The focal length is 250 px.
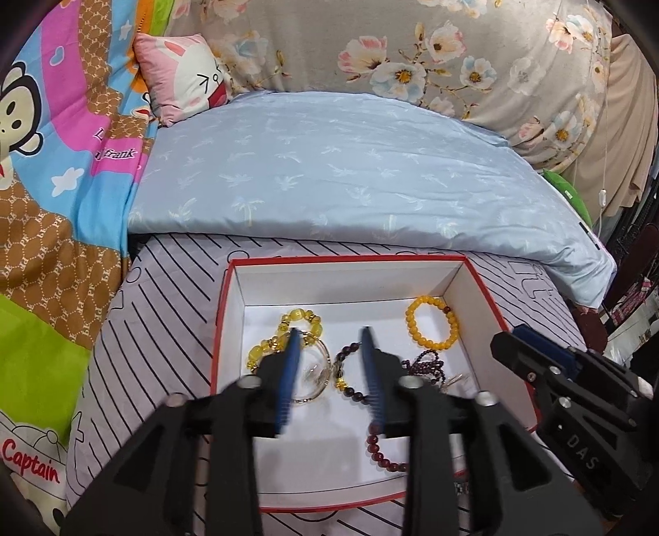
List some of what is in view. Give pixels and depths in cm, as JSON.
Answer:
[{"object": "red-rimmed white box", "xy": [453, 285], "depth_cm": 25.6}, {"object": "pale blue quilt", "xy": [350, 173], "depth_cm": 38.6}]

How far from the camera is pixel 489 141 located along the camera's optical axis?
0.831 m

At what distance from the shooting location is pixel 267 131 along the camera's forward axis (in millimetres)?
497

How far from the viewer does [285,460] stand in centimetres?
14.9

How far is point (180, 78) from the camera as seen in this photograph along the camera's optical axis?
1.608 feet

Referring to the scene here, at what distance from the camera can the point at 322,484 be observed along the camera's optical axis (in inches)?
5.42

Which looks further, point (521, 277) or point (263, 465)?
point (521, 277)

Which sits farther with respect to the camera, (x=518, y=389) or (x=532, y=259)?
(x=532, y=259)

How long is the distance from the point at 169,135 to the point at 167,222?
1.294ft

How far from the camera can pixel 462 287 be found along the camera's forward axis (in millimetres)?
241

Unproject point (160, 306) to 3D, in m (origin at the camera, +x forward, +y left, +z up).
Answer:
(0.225, 0.181, -0.041)

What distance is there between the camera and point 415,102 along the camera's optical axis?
2.790 feet

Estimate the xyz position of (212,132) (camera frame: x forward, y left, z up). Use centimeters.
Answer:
(48.8, 27.4, 31.8)

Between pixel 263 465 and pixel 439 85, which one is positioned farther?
pixel 439 85

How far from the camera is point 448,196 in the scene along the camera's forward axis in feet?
1.267

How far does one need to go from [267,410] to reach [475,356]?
224 mm

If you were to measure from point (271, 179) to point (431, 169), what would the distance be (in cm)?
32.2

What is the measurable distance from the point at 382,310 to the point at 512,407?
0.543 feet
